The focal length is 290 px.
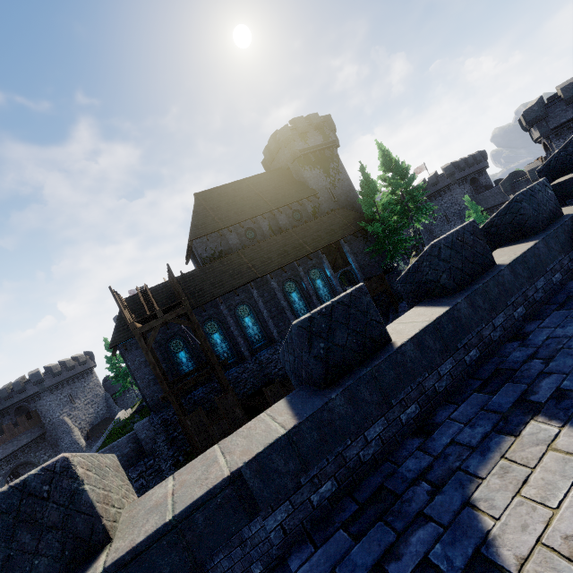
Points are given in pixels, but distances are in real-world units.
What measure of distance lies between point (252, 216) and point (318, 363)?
27.2 m

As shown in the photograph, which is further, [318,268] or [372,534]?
[318,268]

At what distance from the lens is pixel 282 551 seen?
3.02m

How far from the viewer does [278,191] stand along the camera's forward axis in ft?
107

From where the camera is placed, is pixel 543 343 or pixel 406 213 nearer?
pixel 543 343

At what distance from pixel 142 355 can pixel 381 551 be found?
2243 cm

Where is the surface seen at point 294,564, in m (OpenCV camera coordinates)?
(0.08, 2.79, 2.88)

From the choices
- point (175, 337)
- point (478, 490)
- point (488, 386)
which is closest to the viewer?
point (478, 490)

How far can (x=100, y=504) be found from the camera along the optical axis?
2924 mm

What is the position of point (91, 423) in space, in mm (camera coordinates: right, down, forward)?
(-32264, 22622, 47469)

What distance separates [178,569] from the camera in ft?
8.79

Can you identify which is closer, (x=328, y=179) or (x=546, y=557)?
(x=546, y=557)

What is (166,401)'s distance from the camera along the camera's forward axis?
852 inches

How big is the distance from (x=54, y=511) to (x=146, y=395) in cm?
2110

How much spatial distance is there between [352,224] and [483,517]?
30.2 meters

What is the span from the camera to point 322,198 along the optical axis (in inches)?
1320

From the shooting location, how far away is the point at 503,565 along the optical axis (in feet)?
6.92

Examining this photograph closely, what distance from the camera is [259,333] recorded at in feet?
82.5

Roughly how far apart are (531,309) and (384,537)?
15.7 feet

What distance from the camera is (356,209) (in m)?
35.1

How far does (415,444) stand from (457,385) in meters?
1.26

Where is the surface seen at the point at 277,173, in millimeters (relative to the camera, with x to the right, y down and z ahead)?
(-1142, -13762, 34812)

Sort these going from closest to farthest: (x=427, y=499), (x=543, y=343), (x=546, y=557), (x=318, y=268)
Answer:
(x=546, y=557)
(x=427, y=499)
(x=543, y=343)
(x=318, y=268)
